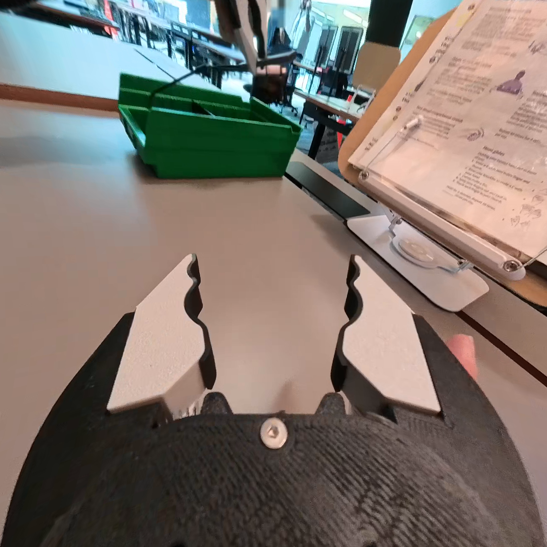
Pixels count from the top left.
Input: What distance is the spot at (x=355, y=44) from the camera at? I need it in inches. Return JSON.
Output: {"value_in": 82.2}
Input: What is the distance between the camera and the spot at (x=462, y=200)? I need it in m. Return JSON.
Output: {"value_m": 0.259}
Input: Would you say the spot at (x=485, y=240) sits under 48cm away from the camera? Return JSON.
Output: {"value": true}
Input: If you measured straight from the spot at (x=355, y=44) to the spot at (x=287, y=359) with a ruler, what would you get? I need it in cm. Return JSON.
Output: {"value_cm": 295.8}
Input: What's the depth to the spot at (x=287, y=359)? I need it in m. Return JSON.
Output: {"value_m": 0.213}
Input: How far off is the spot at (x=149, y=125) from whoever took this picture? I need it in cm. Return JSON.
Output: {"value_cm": 31.7}
